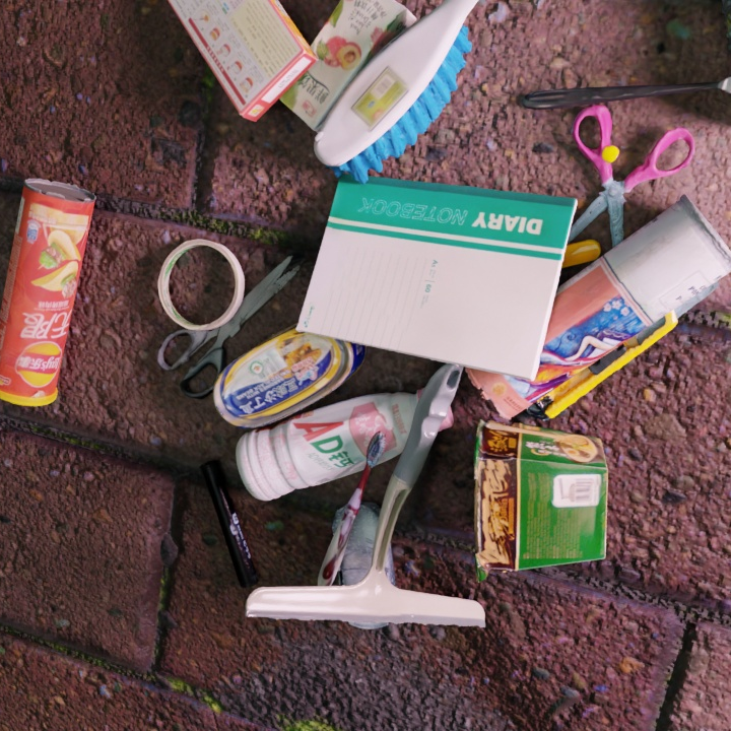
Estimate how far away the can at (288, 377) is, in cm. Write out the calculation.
Edges: (220, 416), (361, 345)
Actual size across the line of sight: about 14.5 cm
Apparent size = sqrt((361 - 220)^2 + (416 - 345)^2) = 158 px
Focal length: about 930 px
Distance = focal length * actual size / apparent size = 930 * 14.5 / 158 = 85.3 cm
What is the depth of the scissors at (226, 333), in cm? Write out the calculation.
Edges: (291, 255), (189, 396)
Actual size across the line of sight: about 16.7 cm
Apparent size = sqrt((291 - 189)^2 + (396 - 255)^2) = 174 px
Distance = focal length * actual size / apparent size = 930 * 16.7 / 174 = 89.3 cm
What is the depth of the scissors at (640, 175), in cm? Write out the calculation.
Edges: (611, 116), (612, 244)
Actual size across the line of sight: about 10.4 cm
Apparent size = sqrt((612 - 611)^2 + (244 - 116)^2) = 128 px
Distance = focal length * actual size / apparent size = 930 * 10.4 / 128 = 75.6 cm
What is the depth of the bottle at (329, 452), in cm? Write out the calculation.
Edges: (237, 473), (413, 416)
Actual size across the line of sight: about 16.8 cm
Apparent size = sqrt((413 - 237)^2 + (473 - 416)^2) = 185 px
Distance = focal length * actual size / apparent size = 930 * 16.8 / 185 = 84.5 cm
